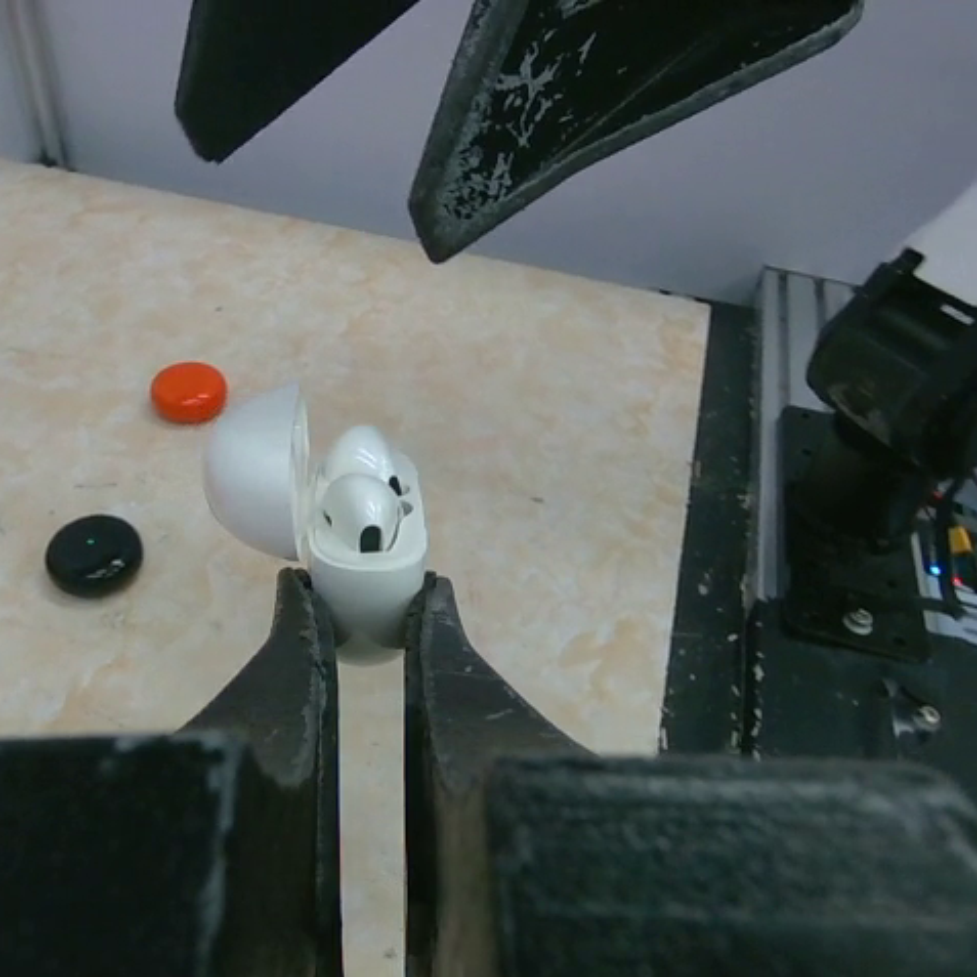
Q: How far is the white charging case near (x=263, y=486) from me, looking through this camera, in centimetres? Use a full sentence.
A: The distance between the lens and the white charging case near (x=263, y=486) is 13.0 centimetres.
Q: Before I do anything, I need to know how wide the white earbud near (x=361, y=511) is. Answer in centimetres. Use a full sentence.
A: In reality, the white earbud near (x=361, y=511) is 1.3 centimetres wide.
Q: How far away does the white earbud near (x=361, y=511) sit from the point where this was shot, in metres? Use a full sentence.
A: Along the camera's viewing axis, the white earbud near (x=361, y=511) is 0.134 metres out.
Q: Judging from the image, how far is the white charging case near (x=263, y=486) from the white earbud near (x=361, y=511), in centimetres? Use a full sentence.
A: From the white charging case near (x=263, y=486) to the white earbud near (x=361, y=511) it is 1.7 centimetres.
